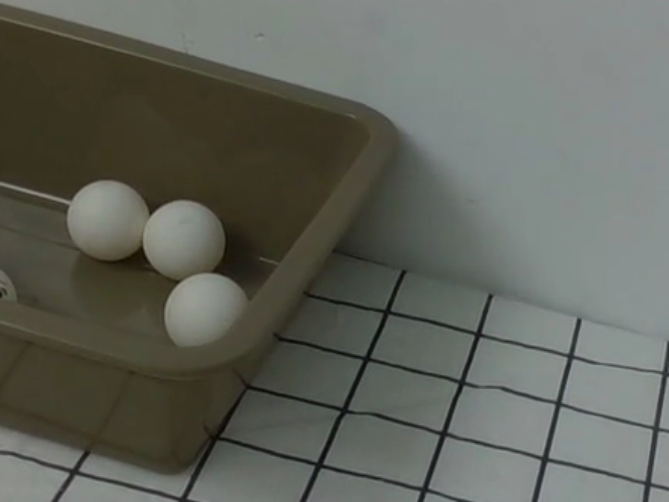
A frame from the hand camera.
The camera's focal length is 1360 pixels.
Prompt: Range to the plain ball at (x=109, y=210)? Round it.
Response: That's 0.68 metres.

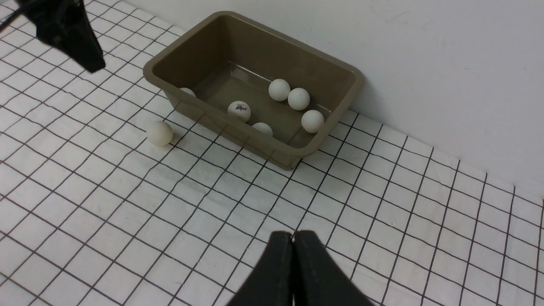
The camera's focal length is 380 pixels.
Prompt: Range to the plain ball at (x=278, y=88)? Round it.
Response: That's 0.70 metres.

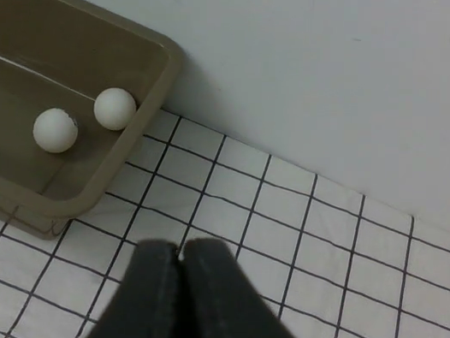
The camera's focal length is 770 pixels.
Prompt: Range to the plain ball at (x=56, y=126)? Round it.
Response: That's 0.70 metres.

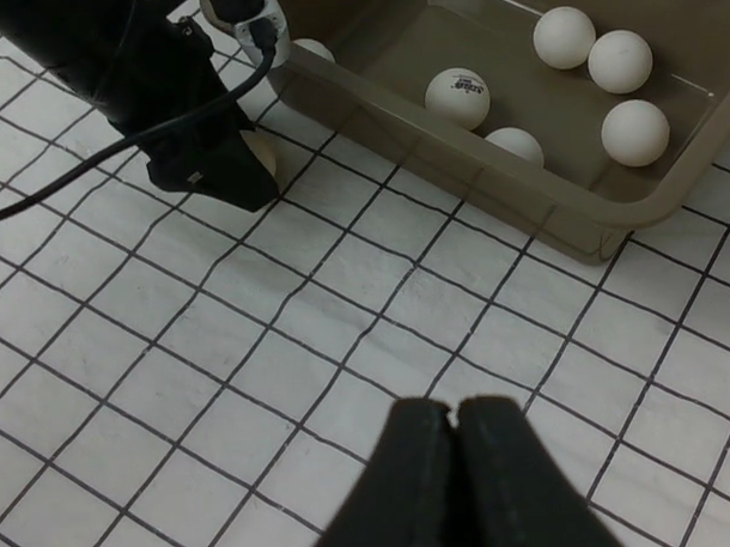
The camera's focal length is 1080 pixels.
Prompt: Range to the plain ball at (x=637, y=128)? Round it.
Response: That's 0.64 metres.

